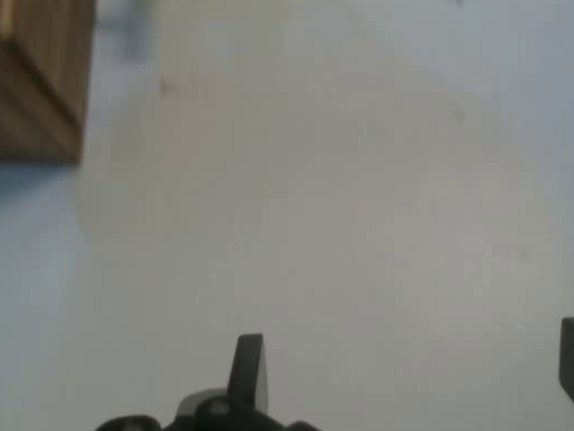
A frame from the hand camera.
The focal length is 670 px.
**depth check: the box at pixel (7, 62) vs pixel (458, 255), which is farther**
Looks like pixel (458, 255).

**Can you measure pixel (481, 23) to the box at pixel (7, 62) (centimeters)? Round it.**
It's about 29 centimeters.

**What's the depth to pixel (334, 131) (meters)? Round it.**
It's 0.41 meters away.

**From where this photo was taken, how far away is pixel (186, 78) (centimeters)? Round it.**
Roughly 42 centimeters from the viewpoint.

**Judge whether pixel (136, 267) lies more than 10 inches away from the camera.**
yes

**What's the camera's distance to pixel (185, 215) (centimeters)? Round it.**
40 centimeters or so.

